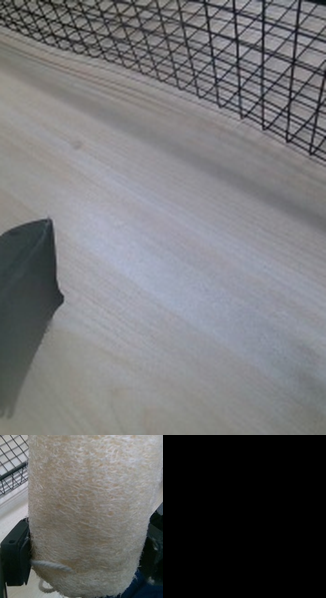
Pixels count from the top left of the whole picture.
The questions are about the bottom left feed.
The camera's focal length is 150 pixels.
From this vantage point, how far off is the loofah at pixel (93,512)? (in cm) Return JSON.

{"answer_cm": 5.5}

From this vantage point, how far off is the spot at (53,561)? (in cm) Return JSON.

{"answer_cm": 6.5}

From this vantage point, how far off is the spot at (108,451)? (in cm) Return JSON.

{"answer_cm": 4.9}

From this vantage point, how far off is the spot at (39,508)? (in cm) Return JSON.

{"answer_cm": 6.1}

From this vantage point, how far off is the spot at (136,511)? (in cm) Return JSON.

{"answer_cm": 5.9}

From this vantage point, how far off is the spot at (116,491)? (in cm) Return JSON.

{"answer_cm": 5.4}

